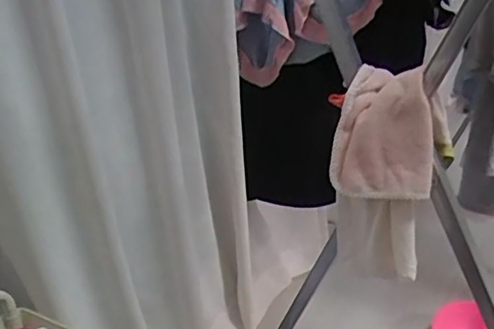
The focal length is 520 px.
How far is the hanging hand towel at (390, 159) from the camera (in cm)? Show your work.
Edge pixels: (410, 69), (375, 277)
True size ≈ 31.0 cm
Size in the image = √((410 - 375)² + (277 - 69)²) = 211 px
Depth = focal length · true size / size in the image = 520 · 31.0 / 211 = 76.4 cm
